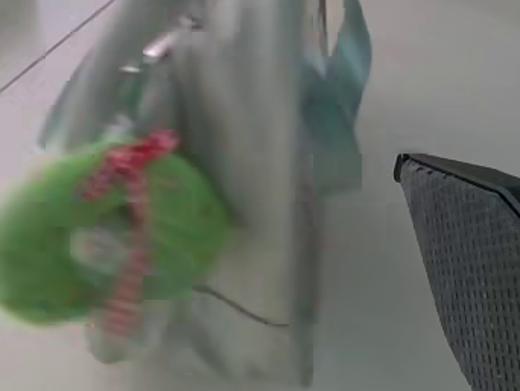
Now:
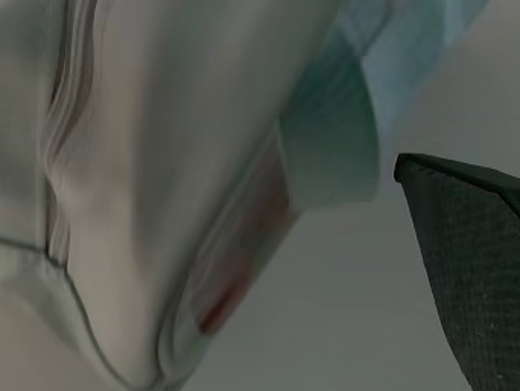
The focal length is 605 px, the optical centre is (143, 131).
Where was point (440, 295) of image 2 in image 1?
on the gripper
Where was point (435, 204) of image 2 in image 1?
on the gripper
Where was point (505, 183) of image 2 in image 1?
on the gripper
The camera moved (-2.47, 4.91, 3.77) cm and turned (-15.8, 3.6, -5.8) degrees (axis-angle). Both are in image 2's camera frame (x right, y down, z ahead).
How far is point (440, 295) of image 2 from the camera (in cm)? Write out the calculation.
Same point in image 1: it moves with the camera, so can't triangulate
Depth ≈ 9.1 cm
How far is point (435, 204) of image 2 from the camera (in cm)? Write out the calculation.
Same point in image 1: it moves with the camera, so can't triangulate
Depth ≈ 9.3 cm
